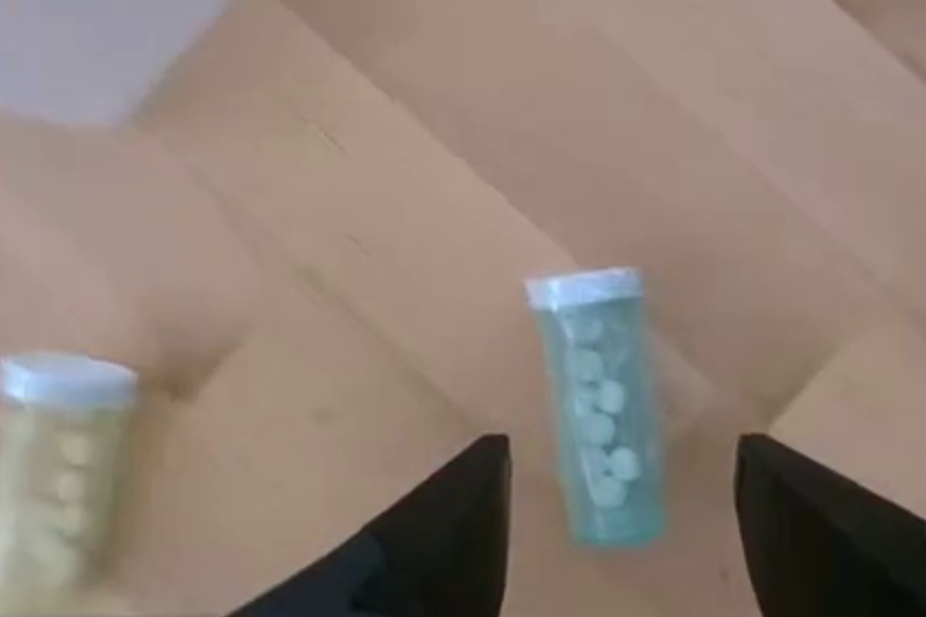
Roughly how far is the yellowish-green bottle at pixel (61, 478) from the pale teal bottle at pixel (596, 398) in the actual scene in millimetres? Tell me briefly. roughly 137 millimetres
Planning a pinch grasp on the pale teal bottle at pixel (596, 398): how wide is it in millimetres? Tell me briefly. Just about 25 millimetres.
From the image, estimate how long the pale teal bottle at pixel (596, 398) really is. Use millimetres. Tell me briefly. Roughly 68 millimetres at its longest.
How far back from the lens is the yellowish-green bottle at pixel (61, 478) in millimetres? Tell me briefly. Around 182 millimetres.
